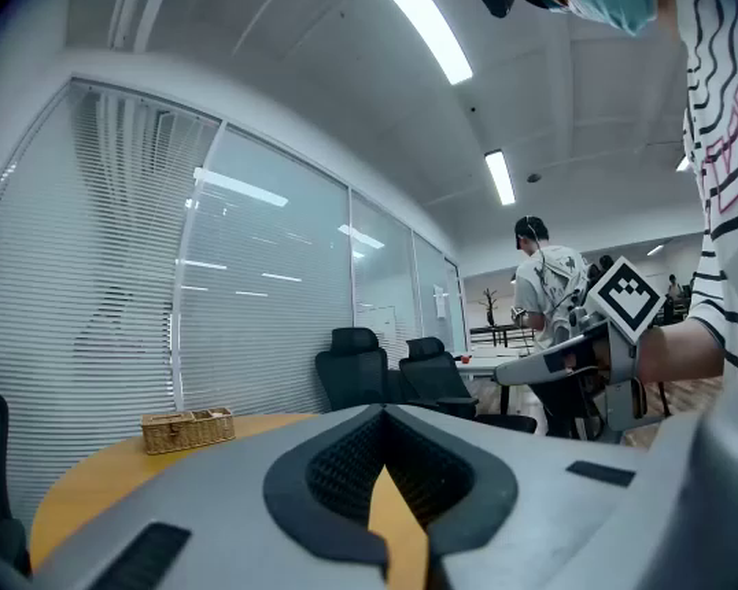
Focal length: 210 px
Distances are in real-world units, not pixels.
distance from the spot at pixel x=216, y=410 to the spot at pixel x=498, y=254 ... 4.7 meters
depth gap the spot at pixel x=490, y=187 vs the spot at pixel x=425, y=390 ... 1.8 meters
Distance (the spot at pixel x=435, y=198, the spot at pixel x=490, y=187) ... 1.0 meters
closer to viewer the spot at pixel x=430, y=349 vs the spot at pixel x=498, y=254 ... The spot at pixel x=430, y=349
distance camera to the spot at pixel x=435, y=198 ... 3.4 meters
camera-nearest of the spot at pixel x=216, y=410 and the spot at pixel x=386, y=261 ... The spot at pixel x=216, y=410
